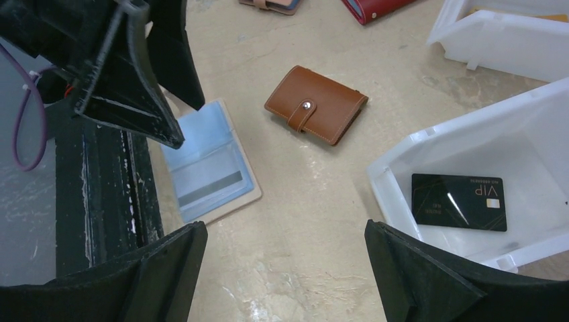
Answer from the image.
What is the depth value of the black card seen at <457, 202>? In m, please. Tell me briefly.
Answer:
The range from the camera to the black card seen at <457, 202> is 0.292 m.
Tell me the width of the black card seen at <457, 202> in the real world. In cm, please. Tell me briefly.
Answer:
The breadth of the black card seen at <457, 202> is about 5.3 cm.
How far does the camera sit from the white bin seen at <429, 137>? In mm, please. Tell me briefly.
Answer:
Looking through the camera, the white bin seen at <429, 137> is about 245 mm away.
